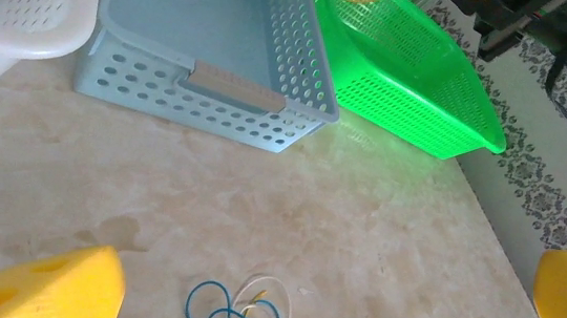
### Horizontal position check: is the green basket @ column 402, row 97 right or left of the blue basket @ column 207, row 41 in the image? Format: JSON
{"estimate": "right"}

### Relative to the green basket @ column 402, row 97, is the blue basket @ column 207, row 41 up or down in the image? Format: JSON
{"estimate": "up"}

